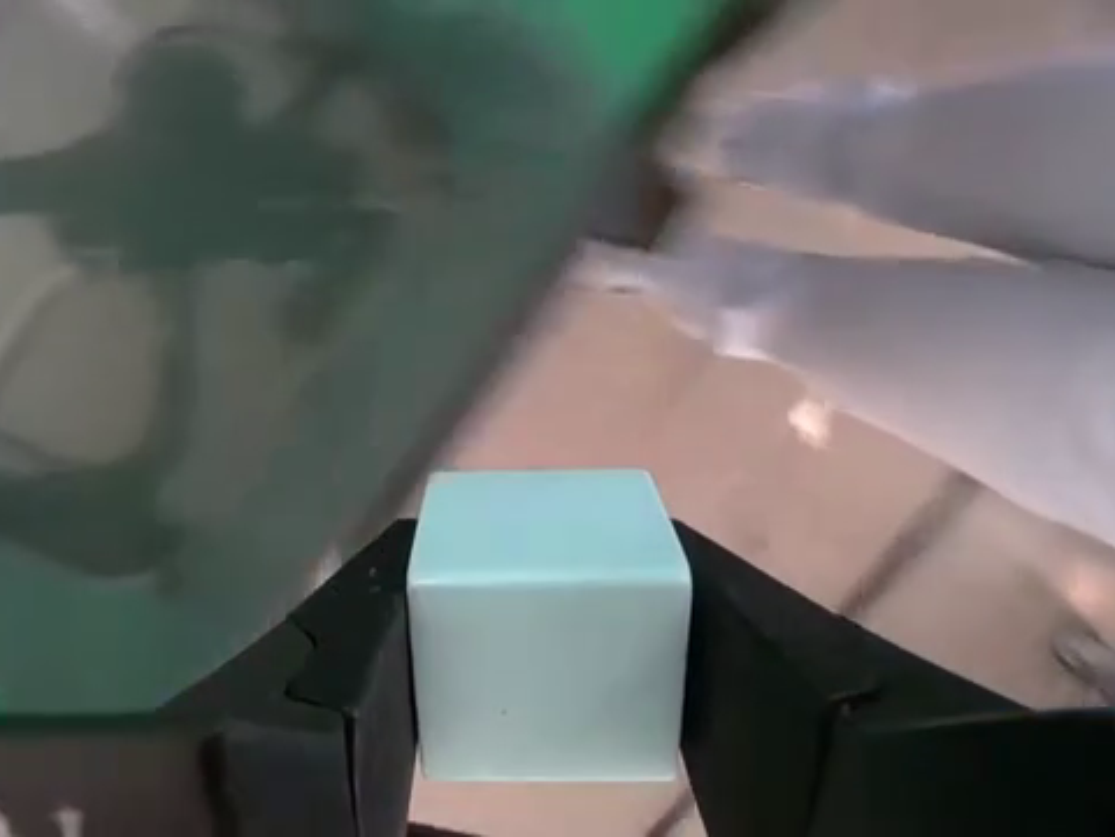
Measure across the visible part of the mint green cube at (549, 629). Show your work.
Actual size ≈ 3.9 cm
Edges: (549, 473), (549, 780)
Size in the image = 780 - 473 = 307 px
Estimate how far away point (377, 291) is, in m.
0.245
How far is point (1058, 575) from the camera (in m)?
1.380
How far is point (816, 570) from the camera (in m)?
1.374
